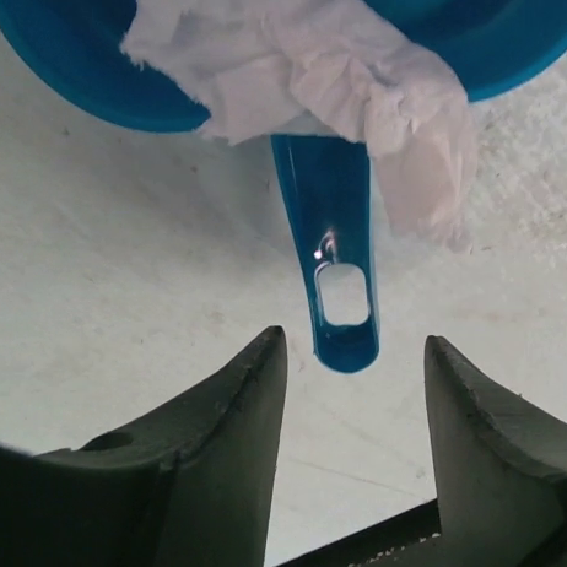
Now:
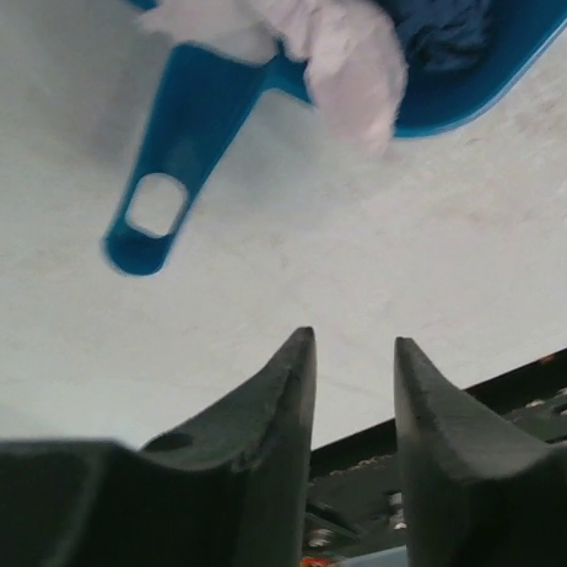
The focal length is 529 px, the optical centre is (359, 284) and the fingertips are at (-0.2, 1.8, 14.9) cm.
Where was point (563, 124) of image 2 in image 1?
out of view
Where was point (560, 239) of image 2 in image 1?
out of view
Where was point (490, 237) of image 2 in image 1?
[507, 333]
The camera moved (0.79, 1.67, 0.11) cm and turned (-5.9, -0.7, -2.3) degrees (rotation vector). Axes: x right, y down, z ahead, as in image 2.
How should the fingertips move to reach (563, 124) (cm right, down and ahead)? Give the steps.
Match in image 1: out of view, so can't triangulate
Estimated depth ≈ 15.1 cm
Right of the camera = (x - centre x) × depth / focal length = (563 - 359) × 15.1 / 529 = 5.8 cm
Down from the camera = (y - centre y) × depth / focal length = (124 - 284) × 15.1 / 529 = -4.6 cm
From the fingertips = (right, down, depth) - fingertips = (5.8, -4.6, 15.1) - (-0.2, 1.8, 14.9) = (6.0, -6.4, 0.2) cm
Is that point where the fingertips would close? no
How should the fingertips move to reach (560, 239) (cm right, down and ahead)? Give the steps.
Match in image 1: out of view, so can't triangulate
Estimated depth ≈ 18.3 cm
Right of the camera = (x - centre x) × depth / focal length = (560 - 359) × 18.3 / 529 = 7.0 cm
Down from the camera = (y - centre y) × depth / focal length = (239 - 284) × 18.3 / 529 = -1.6 cm
From the fingertips = (right, down, depth) - fingertips = (7.0, -1.6, 18.3) - (-0.2, 1.8, 14.9) = (7.2, -3.4, 3.4) cm
Is that point where the fingertips would close? no
